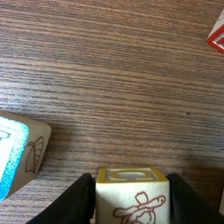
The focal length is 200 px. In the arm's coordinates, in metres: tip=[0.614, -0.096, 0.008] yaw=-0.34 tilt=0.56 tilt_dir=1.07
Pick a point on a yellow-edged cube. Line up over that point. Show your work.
Yellow-edged cube: pixel (132, 202)
Going straight down, the gripper lands at: (131, 183)
Gap right in the picture ≈ -0.002 m
Gap up in the picture ≈ -0.002 m
Picture right, in the arm's axes = (cos(yaw), sin(yaw)) = (cos(-0.34), sin(-0.34)) = (0.943, -0.333)
Picture up, in the arm's axes = (-sin(yaw), cos(yaw)) = (0.333, 0.943)
Move = gap right * picture right + gap up * picture up = -0.002 * (0.943, -0.333) + (-0.002) * (0.333, 0.943) = (-0.003, -0.001) m
New position = tip + move = (0.614, -0.096) + (-0.003, -0.001) = (0.611, -0.097) m
Length of the move = sqrt((-0.003)^2 + (-0.001)^2) = 0.003 m
Lined up to begin with (within 0.02 m)? 0.003 < 0.02, so yes
